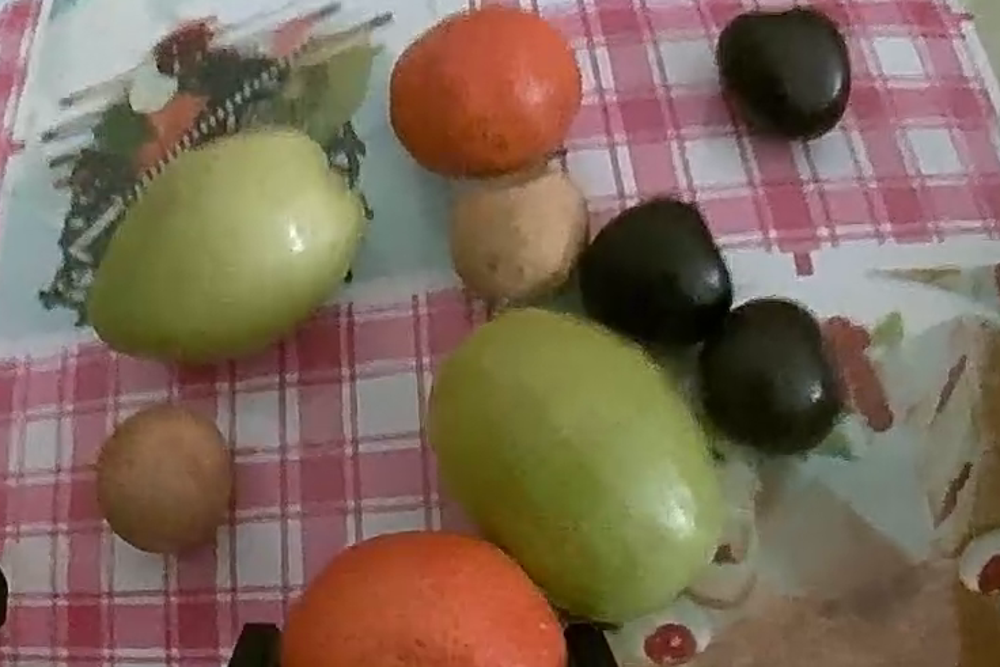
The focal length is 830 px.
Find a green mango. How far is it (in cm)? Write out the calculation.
Position in the image: (571, 447)
Opposite edges: (462, 341), (695, 573)
Size in pixels = sqrt((695 - 462)^2 + (573 - 341)^2) = 329 px
Real size: about 4.9 cm
Depth = focal length * real size / size in pixels = 830 * 4.9 / 329 = 12.4 cm
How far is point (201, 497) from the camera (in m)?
0.14
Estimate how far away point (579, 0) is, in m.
0.17
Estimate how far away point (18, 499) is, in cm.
16.8
